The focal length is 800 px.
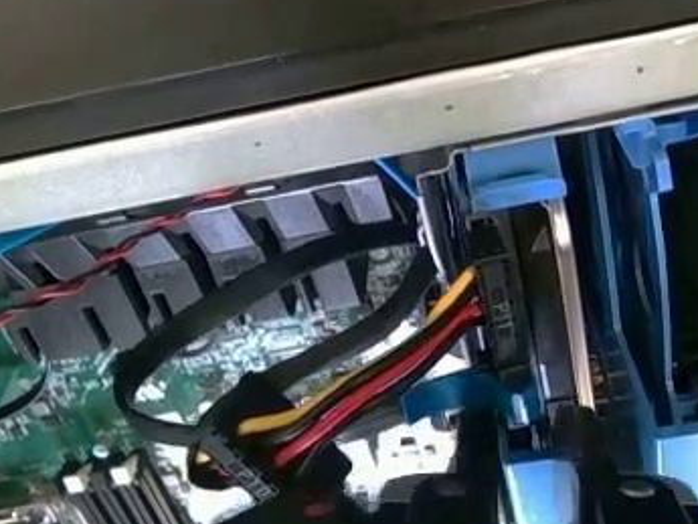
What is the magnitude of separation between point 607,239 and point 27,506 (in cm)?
31.2

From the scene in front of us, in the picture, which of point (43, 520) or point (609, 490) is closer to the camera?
point (609, 490)

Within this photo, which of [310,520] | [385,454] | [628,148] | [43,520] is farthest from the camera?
[43,520]

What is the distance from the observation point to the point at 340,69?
0.113 metres

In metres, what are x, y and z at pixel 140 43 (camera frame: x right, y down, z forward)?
(-0.028, -0.030, 0.112)

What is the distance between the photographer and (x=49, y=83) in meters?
0.116

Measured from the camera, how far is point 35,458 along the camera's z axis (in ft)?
1.244

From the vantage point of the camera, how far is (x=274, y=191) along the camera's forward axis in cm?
19.9

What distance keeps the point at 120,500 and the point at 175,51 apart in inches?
12.42

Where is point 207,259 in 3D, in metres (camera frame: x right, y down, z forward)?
(-0.038, -0.001, 0.224)

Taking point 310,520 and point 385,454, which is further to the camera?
point 385,454

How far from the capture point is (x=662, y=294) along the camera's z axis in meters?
0.175

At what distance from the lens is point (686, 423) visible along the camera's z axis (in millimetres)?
170

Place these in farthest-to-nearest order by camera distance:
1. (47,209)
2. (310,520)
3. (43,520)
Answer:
1. (43,520)
2. (47,209)
3. (310,520)

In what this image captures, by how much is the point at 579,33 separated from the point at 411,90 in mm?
25

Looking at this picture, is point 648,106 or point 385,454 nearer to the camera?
point 648,106

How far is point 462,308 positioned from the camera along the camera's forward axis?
15.1cm

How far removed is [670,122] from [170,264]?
0.135m

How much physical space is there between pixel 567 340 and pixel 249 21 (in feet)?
0.303

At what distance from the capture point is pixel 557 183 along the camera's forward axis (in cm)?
13.0

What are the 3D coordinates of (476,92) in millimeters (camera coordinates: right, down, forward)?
(18, -25, 113)

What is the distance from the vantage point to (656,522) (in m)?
0.096
